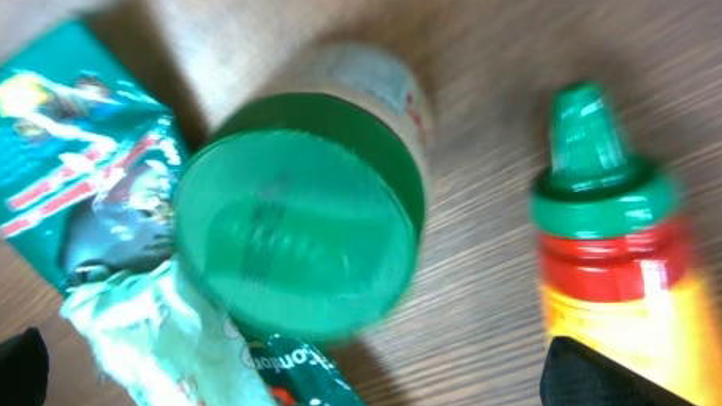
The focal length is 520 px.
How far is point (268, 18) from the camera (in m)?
0.194
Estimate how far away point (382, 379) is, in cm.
26.5
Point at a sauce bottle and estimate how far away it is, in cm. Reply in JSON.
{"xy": [627, 300], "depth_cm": 15.3}
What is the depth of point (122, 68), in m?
0.200
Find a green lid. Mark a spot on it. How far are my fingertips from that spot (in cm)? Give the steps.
Where the fingertips would meet: at (293, 360), depth ≈ 9.5 cm
Green lid: at (604, 194), depth ≈ 15.1 cm
Forward = object depth − fingertip depth = 15.1 − 9.5 = 5.6 cm
Right of the fingertips ≈ 9.2 cm
Down from the fingertips ≈ -2.8 cm
Total distance = √(forward² + right² + down²) = √(5.6² + 9.2² + (-2.8)²) = 11.1 cm
